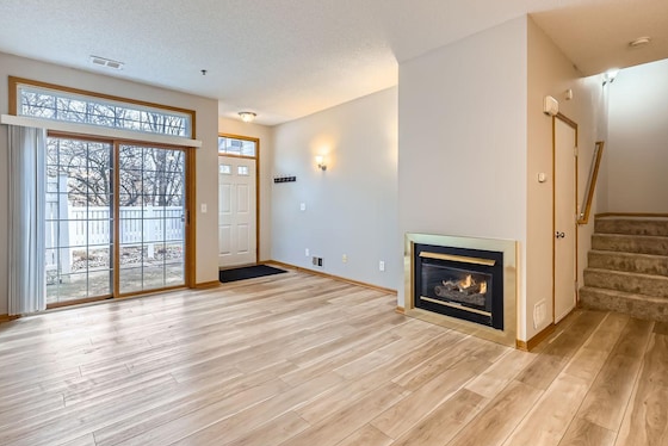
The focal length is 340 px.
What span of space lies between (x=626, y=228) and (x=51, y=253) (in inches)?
284

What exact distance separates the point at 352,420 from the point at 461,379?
3.00 ft

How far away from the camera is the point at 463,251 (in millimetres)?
3254

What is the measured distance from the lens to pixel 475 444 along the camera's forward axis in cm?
176

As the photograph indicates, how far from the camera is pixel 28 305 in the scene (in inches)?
140

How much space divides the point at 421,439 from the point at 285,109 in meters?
4.98

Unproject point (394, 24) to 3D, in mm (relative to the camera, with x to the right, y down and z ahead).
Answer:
(520, -1736, 2946)

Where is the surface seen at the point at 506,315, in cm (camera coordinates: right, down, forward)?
(148, 79, 300)

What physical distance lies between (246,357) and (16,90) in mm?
3796

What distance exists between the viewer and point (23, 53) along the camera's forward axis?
344 cm

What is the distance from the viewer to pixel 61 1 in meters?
2.55

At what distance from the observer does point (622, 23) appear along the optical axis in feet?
9.60

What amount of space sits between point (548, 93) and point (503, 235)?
4.63ft

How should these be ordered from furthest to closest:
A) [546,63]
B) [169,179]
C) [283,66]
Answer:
1. [169,179]
2. [283,66]
3. [546,63]

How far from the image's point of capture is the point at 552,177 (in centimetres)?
331

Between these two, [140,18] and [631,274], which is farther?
[631,274]

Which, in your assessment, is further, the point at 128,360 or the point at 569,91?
the point at 569,91

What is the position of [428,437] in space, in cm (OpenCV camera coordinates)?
(49, 111, 181)

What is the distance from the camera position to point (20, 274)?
138 inches

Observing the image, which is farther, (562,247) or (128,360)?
(562,247)

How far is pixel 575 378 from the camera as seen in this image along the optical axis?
2454 mm

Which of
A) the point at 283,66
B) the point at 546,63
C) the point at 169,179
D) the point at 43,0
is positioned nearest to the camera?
the point at 43,0

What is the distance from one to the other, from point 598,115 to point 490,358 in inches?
165
